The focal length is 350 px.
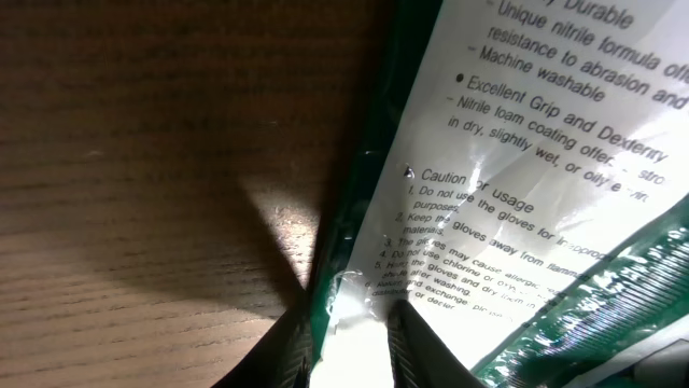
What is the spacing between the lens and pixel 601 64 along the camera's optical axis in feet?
0.20

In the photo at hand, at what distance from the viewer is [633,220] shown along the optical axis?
0.259 ft

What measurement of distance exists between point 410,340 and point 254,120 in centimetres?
5.2

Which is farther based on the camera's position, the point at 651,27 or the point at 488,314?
the point at 488,314

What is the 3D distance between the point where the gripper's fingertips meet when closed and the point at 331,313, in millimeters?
5

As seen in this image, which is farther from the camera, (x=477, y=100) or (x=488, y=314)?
(x=488, y=314)

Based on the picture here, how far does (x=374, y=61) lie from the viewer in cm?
6.2

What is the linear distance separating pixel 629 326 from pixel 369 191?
92 mm

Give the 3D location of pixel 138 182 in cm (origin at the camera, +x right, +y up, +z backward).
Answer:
(-3.9, 0.2, -6.4)

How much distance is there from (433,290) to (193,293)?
59 millimetres

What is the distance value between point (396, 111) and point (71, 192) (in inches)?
2.39

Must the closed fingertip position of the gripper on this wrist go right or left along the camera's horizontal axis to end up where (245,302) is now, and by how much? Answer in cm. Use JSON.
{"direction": "left", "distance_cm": 2.4}

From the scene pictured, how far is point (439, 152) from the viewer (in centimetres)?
6.9

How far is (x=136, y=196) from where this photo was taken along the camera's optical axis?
6.6cm

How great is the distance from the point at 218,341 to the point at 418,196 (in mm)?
65

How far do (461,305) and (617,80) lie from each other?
62 millimetres

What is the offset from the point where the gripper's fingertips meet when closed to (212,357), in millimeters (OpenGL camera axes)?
(-36, -11, 0)

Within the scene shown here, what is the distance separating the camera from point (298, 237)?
0.08 m

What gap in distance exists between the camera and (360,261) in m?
0.08

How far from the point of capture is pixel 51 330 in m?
0.08

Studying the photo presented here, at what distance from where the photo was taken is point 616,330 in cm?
10.3

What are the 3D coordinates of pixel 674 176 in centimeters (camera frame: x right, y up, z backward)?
(6.9, 0.4, -7.3)

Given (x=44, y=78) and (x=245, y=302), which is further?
(x=245, y=302)

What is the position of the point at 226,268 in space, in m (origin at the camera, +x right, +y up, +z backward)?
(-0.028, -0.017, -0.080)
